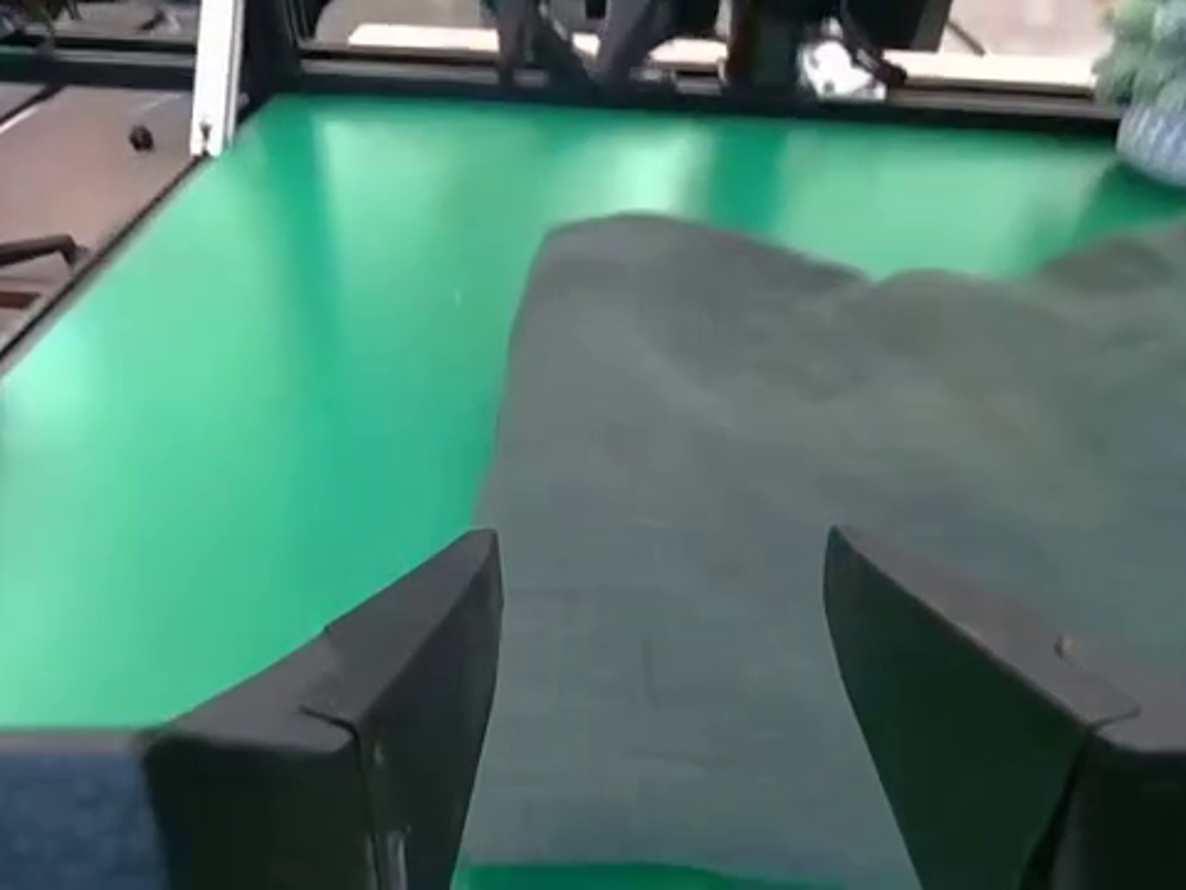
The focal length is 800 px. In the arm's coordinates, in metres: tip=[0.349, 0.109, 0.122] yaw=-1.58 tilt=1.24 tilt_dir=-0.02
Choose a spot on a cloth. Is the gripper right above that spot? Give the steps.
Cloth: at (1051, 423)
Spot straight below the gripper: below the picture
Gap right in the picture: about 0.148 m
Gap up in the picture: about 0.138 m
Picture right, in the arm's axes = (cos(yaw), sin(yaw)) = (cos(-1.58), sin(-1.58)) = (-0.009, -1.000)
Picture up, in the arm's axes = (-sin(yaw), cos(yaw)) = (1.000, -0.009)
Move = gap right * picture right + gap up * picture up = 0.148 * (-0.009, -1.000) + 0.138 * (1.000, -0.009) = (0.137, -0.149) m
New position = tip + move = (0.349, 0.109) + (0.137, -0.149) = (0.486, -0.040) m
Distance to move = sqrt(0.137^2 + (-0.149)^2) = 0.202 m
Lined up (within 0.02 m)? 0.202 >= 0.02, so no
